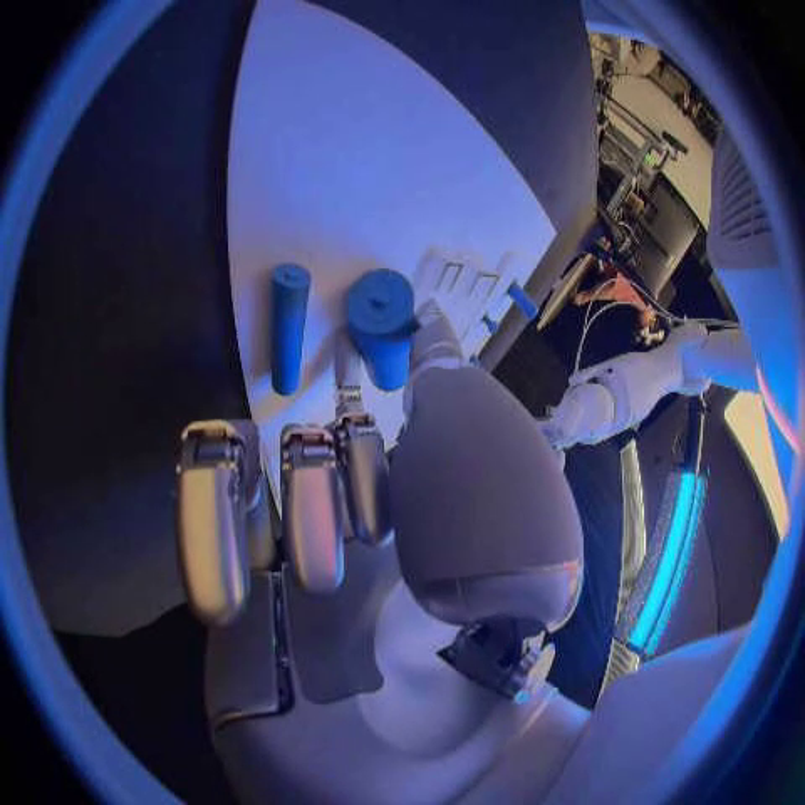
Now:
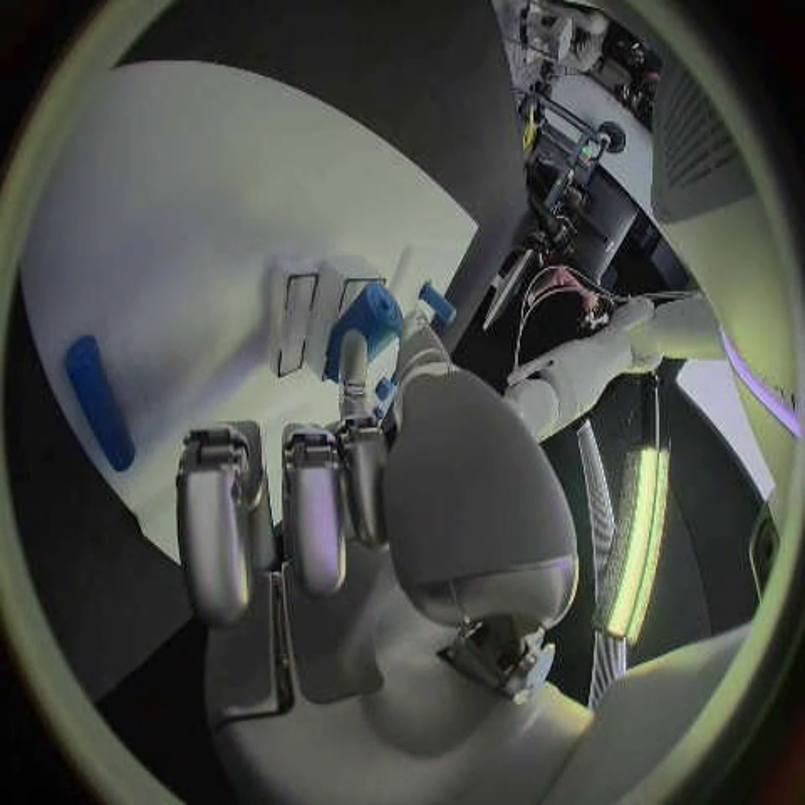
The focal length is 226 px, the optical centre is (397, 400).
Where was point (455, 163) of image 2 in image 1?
[550, 183]
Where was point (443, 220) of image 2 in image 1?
[535, 229]
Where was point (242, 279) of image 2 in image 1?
[413, 256]
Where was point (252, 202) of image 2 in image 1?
[436, 198]
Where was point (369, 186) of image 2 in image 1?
[499, 201]
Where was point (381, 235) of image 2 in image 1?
[497, 239]
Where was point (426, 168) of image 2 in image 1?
[533, 188]
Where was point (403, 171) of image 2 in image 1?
[520, 190]
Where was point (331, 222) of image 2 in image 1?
[472, 224]
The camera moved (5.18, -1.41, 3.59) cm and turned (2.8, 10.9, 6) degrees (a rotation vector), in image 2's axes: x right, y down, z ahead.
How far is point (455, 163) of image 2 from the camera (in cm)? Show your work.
Match in image 1: (550, 183)
Lens distortion: too large to triangulate
Depth by eye ≈ 15.3 cm
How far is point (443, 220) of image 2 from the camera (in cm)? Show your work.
Match in image 1: (535, 229)
Lens distortion: too large to triangulate
Depth by eye ≈ 19.5 cm
